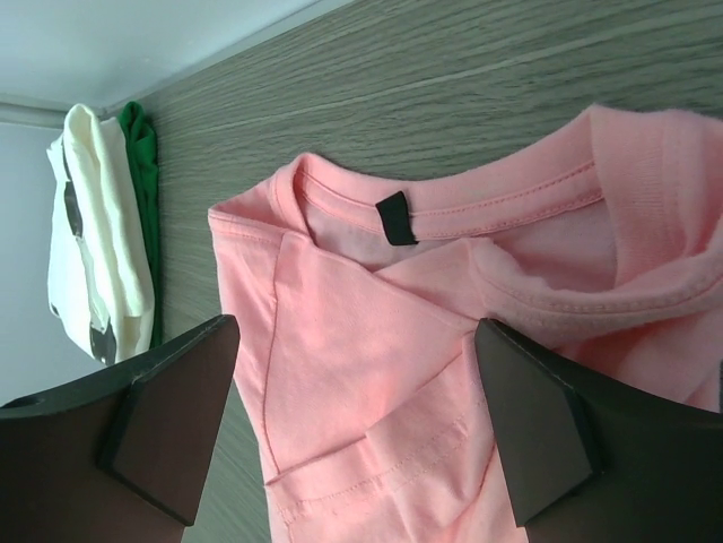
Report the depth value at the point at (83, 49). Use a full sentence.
The point at (83, 49) sits 31.1 cm from the camera.
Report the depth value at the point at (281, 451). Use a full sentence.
The point at (281, 451) sits 21.8 cm from the camera.
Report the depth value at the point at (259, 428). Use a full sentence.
The point at (259, 428) sits 22.7 cm from the camera.
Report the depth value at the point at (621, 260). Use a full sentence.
The point at (621, 260) sits 11.3 cm from the camera.
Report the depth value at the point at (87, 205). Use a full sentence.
The point at (87, 205) sits 34.8 cm from the camera.
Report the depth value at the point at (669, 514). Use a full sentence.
The point at (669, 514) sits 6.0 cm from the camera.
